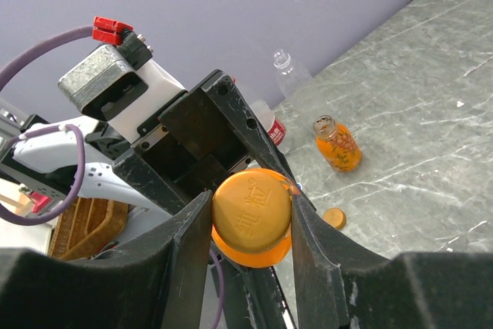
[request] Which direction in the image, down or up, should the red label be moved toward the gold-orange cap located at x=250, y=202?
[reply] Down.
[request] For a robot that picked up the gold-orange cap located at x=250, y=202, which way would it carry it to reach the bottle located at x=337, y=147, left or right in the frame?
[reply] Right.
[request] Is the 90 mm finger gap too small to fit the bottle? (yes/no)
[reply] No.
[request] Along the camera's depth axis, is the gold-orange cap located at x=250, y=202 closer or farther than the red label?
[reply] Closer.
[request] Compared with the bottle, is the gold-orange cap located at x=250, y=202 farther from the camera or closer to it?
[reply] Closer.
